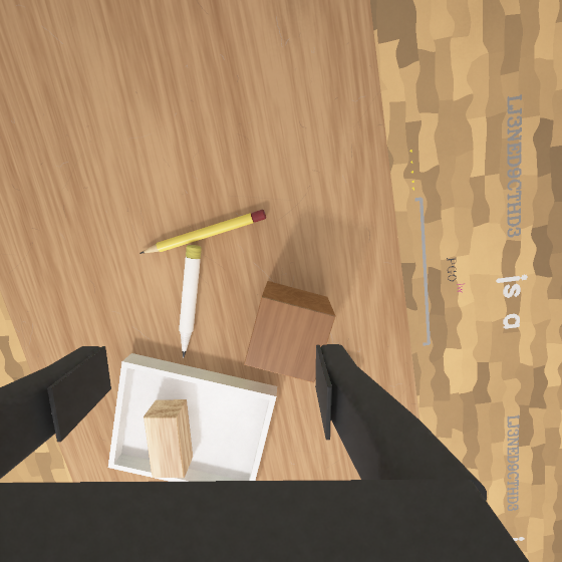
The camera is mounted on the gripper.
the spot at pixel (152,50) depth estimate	24 cm
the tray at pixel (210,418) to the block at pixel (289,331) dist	14 cm
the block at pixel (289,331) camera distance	22 cm
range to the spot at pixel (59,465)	31 cm
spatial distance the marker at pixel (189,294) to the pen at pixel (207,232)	5 cm
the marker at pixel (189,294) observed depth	26 cm
